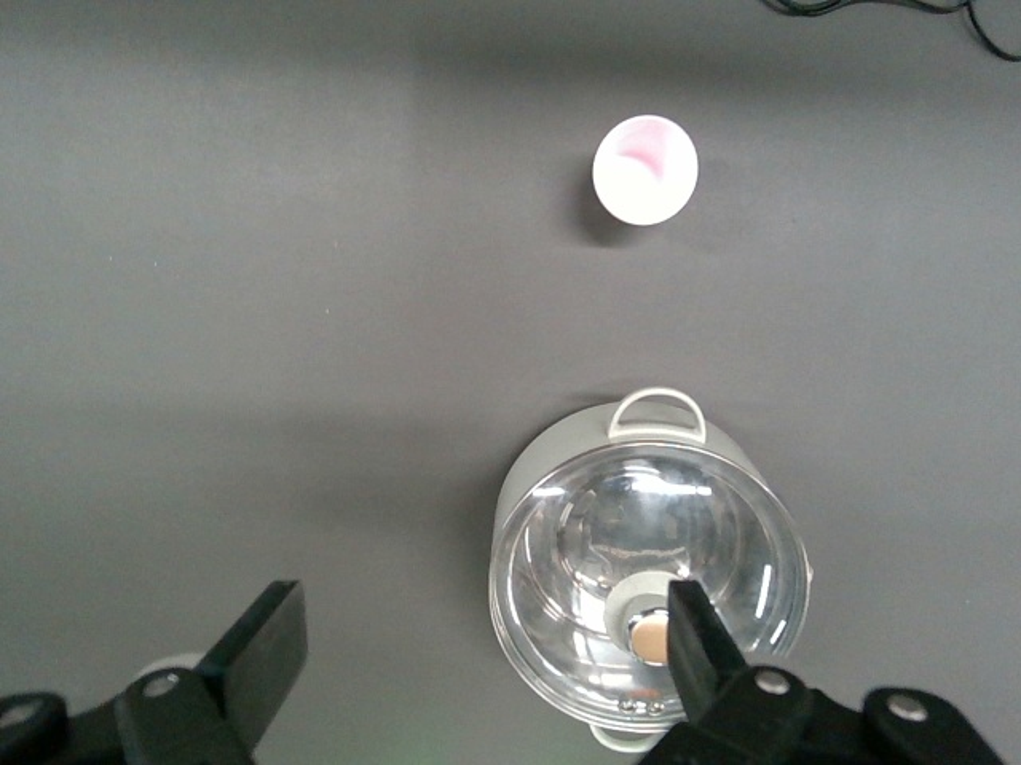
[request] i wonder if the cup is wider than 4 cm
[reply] Yes.
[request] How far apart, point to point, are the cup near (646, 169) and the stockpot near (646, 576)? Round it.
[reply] Roughly 33 cm.
